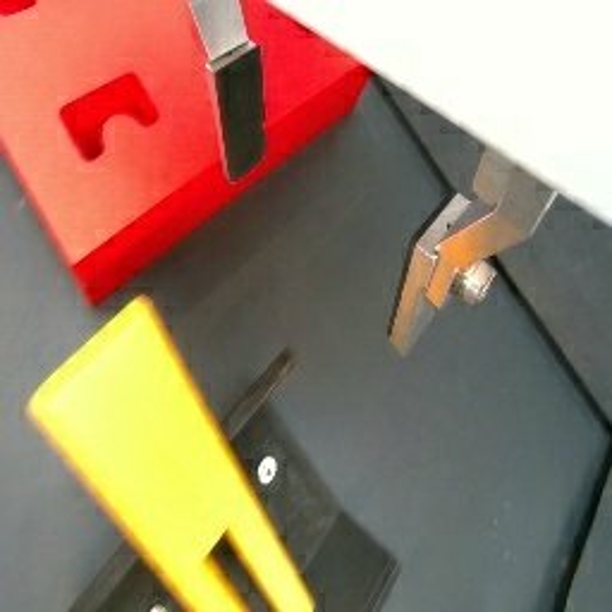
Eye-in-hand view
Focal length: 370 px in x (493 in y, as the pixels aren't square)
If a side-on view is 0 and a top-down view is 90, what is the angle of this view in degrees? 64 degrees.
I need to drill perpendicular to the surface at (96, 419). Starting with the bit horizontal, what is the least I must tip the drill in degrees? 54 degrees.
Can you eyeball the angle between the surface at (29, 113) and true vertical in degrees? 90 degrees.
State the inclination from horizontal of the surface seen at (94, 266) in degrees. 90 degrees.
